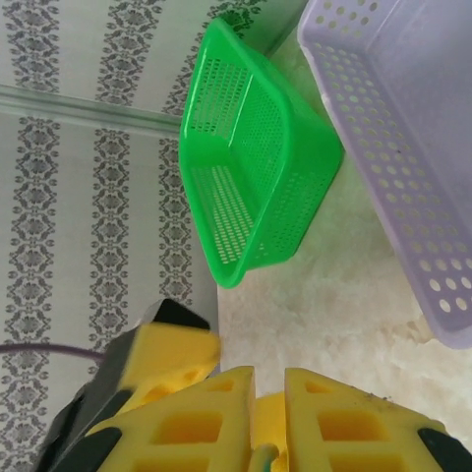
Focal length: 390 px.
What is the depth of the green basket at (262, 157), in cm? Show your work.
Physical size ≈ 35.5 cm
Edge pixels: (216, 19), (290, 255)
Size in pixels = sqrt((290 - 216)^2 + (255 - 19)^2) = 247 px
Distance = focal length * physical size / size in pixels = 390 * 35.5 / 247 = 56.1 cm
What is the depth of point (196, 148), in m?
0.714
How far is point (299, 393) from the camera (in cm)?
7.6
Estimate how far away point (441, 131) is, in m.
0.329
